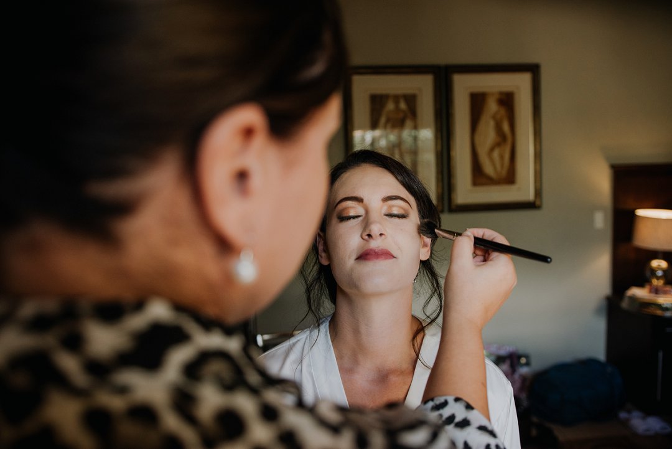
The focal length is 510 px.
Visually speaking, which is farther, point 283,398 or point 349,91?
point 349,91

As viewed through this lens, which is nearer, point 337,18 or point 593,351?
point 337,18

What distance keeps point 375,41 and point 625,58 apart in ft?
5.70

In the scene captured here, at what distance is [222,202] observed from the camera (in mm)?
388

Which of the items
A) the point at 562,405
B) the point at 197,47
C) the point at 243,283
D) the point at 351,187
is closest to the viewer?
the point at 197,47

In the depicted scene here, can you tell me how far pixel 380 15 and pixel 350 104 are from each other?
61 cm

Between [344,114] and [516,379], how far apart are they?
1.98 meters

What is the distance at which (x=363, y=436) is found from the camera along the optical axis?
15.9 inches

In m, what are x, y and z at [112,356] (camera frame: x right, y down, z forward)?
(-0.15, 0.09, 0.35)

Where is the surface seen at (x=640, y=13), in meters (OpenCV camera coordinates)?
(2.07, -1.43, 3.47)

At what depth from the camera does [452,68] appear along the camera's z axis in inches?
129

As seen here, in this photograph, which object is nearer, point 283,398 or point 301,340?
point 283,398

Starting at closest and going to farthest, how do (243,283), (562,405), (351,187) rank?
(243,283)
(351,187)
(562,405)

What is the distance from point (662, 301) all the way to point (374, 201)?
2594 mm

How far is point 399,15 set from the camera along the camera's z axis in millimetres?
3252

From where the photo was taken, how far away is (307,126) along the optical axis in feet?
1.37

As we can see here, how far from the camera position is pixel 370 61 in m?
3.25

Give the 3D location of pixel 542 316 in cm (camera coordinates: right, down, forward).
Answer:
(143, 64, 354)

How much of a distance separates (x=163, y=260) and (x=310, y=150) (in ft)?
0.48

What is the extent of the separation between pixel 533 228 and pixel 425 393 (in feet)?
10.2

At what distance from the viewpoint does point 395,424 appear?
1.41 ft

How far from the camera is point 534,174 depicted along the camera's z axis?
3395 millimetres

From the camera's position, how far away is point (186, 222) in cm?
38
